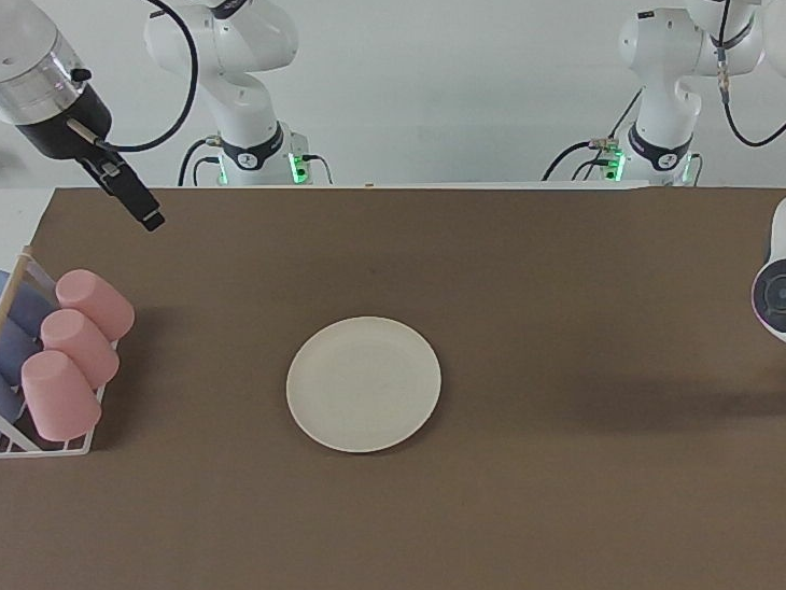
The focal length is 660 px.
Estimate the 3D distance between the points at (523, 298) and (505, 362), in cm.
12.9
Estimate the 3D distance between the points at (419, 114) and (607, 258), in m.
0.920
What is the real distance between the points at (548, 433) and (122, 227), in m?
0.828
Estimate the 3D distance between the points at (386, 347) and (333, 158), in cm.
109.1
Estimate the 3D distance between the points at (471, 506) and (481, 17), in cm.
123.6
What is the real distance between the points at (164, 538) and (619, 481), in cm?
61.4
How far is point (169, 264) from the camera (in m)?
1.126
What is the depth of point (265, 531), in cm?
86.9
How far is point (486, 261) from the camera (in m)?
1.147
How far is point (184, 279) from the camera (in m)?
1.111
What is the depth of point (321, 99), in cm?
181.4
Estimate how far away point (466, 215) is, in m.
1.209
